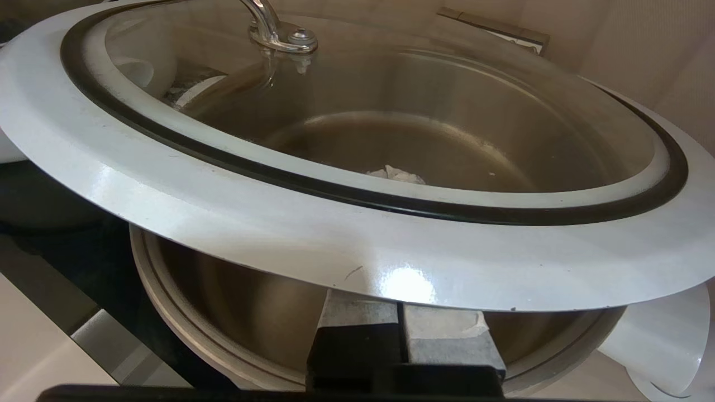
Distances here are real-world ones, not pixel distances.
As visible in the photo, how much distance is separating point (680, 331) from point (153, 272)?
0.859 ft

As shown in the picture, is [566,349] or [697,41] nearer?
[566,349]

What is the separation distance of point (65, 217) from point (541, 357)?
1.447 feet

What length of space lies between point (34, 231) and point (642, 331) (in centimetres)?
50.6

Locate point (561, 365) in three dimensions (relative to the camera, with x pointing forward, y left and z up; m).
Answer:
(0.144, -0.081, -0.065)

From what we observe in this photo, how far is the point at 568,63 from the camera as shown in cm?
36.2

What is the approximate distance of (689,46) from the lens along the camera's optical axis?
11.91 inches

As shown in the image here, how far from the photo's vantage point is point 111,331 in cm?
28.2

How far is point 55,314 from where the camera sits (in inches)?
11.52

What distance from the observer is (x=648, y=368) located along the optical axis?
18.7cm

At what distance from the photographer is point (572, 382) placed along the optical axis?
0.855 ft

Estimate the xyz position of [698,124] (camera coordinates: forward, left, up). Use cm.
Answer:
(32.9, -31.4, 7.4)

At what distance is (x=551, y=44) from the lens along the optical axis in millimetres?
361

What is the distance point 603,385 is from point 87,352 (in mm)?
384

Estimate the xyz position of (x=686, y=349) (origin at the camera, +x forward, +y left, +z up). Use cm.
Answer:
(17.9, -16.4, -7.3)

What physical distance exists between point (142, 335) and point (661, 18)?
1.651 ft

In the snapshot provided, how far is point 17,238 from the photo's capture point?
1.153ft

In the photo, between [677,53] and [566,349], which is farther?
[677,53]

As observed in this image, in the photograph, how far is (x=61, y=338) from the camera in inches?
10.98

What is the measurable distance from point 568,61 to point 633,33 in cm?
5.4
